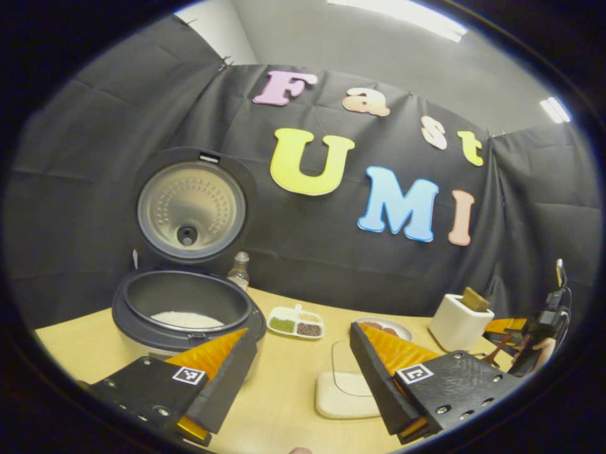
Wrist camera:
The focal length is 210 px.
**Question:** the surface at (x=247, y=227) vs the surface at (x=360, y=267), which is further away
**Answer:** the surface at (x=360, y=267)

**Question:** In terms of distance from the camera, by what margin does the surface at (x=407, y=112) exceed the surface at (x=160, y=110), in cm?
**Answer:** 23.4 cm

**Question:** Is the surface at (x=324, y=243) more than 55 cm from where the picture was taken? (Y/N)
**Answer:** Y

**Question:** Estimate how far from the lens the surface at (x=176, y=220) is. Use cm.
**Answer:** 33.6 cm

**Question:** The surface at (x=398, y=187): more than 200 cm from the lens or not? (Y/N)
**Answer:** N

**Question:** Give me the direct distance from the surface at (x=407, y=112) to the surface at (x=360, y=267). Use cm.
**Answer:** 99.5 cm

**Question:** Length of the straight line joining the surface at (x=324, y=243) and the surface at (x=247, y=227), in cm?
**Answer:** 49.1 cm

